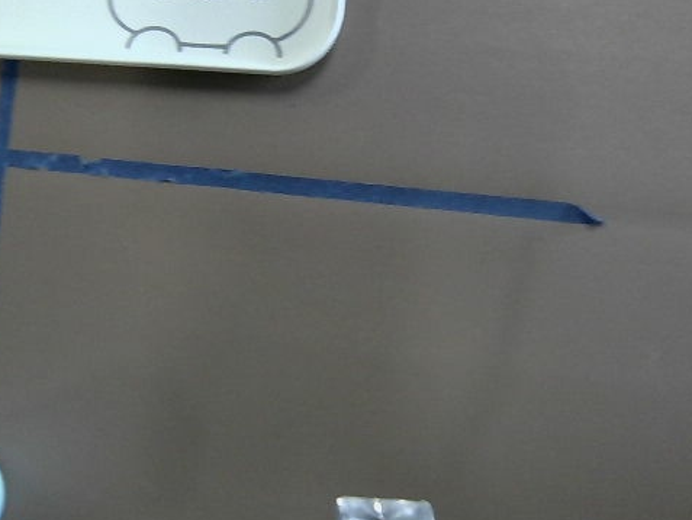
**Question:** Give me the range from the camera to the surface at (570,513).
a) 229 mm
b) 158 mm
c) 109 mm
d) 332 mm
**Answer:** d

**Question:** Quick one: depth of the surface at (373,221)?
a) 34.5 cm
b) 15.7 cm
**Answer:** a

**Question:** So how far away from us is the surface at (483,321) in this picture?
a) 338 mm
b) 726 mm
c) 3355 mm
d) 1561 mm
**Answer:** a

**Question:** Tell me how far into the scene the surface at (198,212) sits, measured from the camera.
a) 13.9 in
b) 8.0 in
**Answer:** a

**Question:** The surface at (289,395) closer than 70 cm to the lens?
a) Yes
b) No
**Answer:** a

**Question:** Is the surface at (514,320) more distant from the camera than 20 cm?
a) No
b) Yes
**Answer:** b

